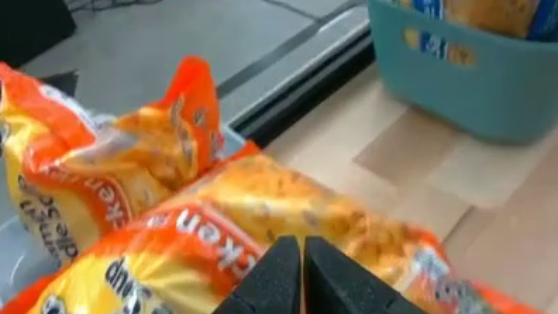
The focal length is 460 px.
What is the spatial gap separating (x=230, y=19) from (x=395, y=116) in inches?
78.24

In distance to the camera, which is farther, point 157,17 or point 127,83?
point 157,17

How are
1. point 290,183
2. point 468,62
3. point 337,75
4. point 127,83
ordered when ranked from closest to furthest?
point 290,183, point 468,62, point 337,75, point 127,83

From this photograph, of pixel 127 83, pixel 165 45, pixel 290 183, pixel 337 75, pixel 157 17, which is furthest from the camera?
pixel 157 17

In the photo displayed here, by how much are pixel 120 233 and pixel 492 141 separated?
0.23 metres

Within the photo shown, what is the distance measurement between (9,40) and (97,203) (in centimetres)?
234.7

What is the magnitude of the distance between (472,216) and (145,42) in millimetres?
2105

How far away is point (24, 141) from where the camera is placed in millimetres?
174

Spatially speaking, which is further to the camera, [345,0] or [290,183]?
[345,0]

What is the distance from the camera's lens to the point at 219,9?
7.449ft

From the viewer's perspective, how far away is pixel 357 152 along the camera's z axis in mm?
296

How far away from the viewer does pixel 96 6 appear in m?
2.50

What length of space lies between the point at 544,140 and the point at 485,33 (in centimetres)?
9.4

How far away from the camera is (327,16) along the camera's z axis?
2.07 metres

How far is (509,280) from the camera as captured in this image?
0.22 metres

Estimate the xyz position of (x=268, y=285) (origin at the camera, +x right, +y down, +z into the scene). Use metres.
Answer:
(-0.002, 0.022, 0.077)

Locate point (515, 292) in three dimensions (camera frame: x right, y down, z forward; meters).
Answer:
(0.112, 0.065, 0.218)

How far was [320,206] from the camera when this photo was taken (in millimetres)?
141

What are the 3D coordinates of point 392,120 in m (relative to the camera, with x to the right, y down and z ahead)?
(0.076, -0.024, 0.312)

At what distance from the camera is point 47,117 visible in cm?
18.3

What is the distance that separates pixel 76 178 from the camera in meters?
0.16

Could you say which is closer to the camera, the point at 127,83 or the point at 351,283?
the point at 351,283

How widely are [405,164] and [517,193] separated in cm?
6.3
